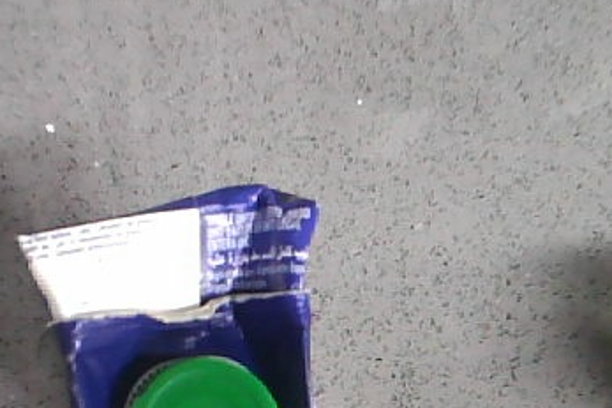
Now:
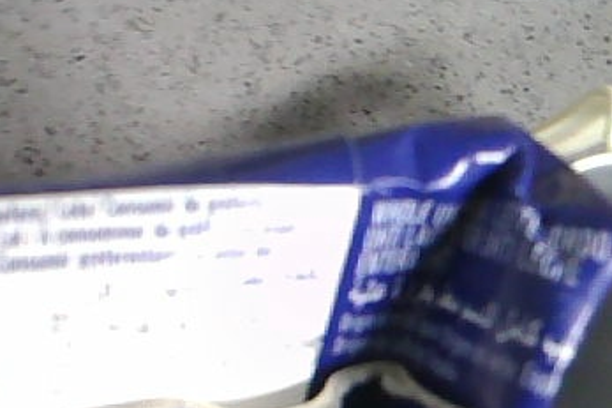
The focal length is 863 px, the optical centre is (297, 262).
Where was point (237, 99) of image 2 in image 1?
[584, 243]
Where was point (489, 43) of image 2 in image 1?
out of view
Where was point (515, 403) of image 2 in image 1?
on the gripper
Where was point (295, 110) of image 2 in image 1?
out of view
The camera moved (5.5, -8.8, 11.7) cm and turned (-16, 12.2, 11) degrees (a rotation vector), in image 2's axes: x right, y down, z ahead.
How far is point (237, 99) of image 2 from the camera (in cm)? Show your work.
Match in image 1: (584, 243)
Lens distortion: small
With the camera's turn undone = (584, 243) rotated by (16, -12.2, -11) degrees = (368, -37)
Disparity in y = -37 − 99 = -136 px
Pixels from centre = -37 − 262 = -299 px
Depth = (focal length × move down − pixels from centre × move ahead) / disparity = (863 × (-8.8) − (-299) × 11.7) / (-136) = (-7594.4 − (-3498.3)) / (-136) = -4096.1 / (-136) = 30.1 cm
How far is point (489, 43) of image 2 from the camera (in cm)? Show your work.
Match in image 1: out of view, so can't triangulate
Depth by eye ≈ 32.2 cm
